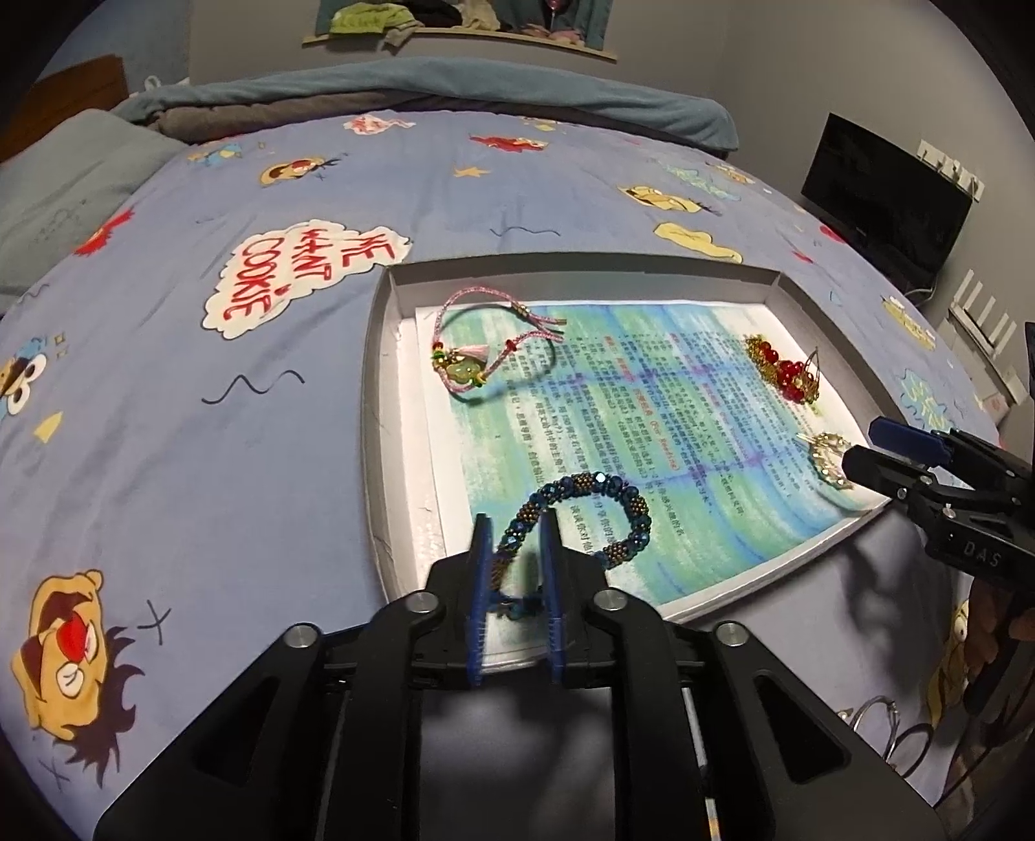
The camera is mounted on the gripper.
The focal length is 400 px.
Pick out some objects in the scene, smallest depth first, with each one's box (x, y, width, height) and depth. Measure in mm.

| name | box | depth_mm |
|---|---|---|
| white cardboard tray | [361, 254, 540, 416] | 140 |
| dark blue beaded bracelet | [490, 472, 162, 147] | 152 |
| pink string bracelet | [431, 285, 136, 109] | 189 |
| printed paper sheet | [423, 302, 454, 311] | 195 |
| red beaded jewelry | [745, 334, 75, 70] | 210 |

